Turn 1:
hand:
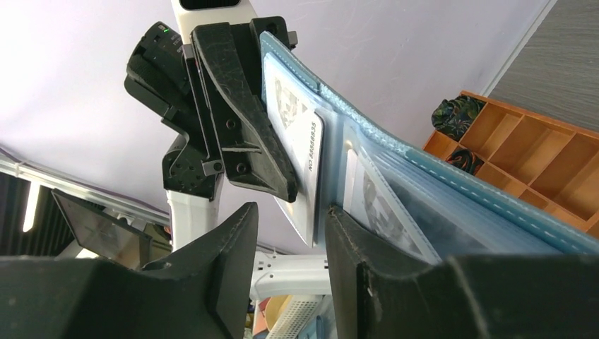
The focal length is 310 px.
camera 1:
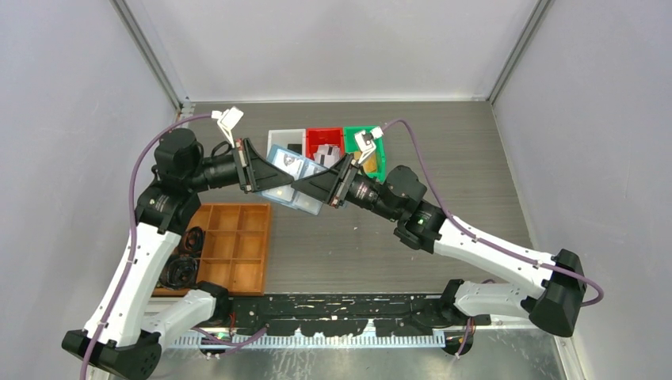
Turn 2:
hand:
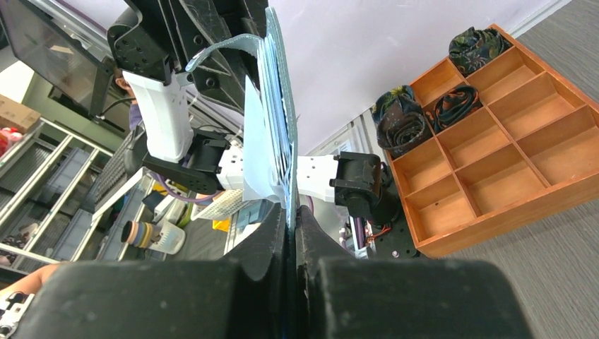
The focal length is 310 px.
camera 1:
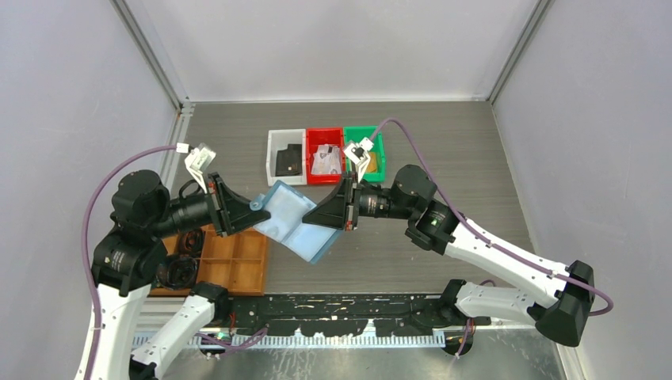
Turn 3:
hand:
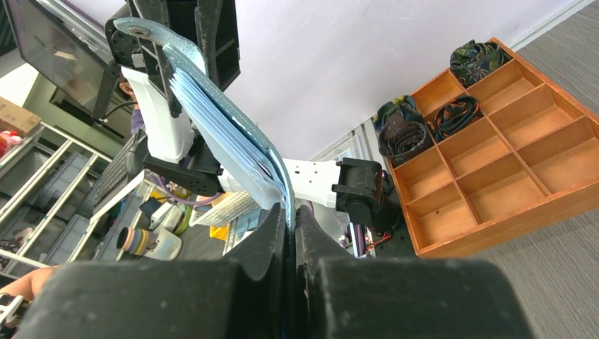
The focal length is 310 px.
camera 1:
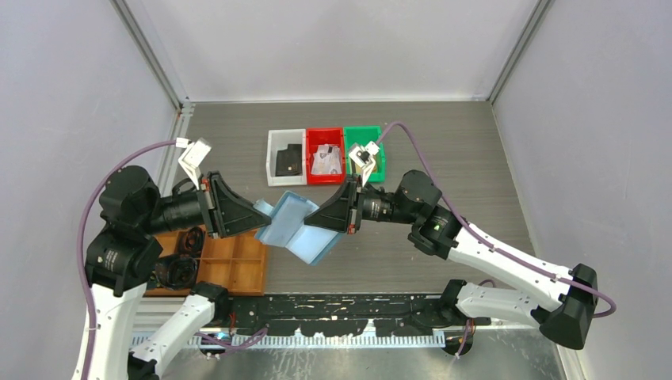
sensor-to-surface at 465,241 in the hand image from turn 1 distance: 0.090 metres
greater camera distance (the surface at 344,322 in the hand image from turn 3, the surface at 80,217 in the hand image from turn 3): the surface at 80,217 in the hand image from turn 3
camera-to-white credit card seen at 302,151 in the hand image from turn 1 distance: 0.136 metres
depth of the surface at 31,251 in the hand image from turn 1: 3.416 metres
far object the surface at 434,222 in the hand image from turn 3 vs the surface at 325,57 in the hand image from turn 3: the surface at 325,57 in the hand image from turn 3
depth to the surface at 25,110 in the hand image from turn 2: 3.350 metres
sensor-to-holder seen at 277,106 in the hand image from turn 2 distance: 0.122 metres
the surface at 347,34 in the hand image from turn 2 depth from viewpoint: 0.632 metres
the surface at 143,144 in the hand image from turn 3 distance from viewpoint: 0.618 metres
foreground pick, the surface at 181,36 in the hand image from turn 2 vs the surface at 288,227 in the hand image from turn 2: the surface at 288,227 in the hand image from turn 2
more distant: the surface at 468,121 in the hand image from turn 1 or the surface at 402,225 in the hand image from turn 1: the surface at 468,121 in the hand image from turn 1
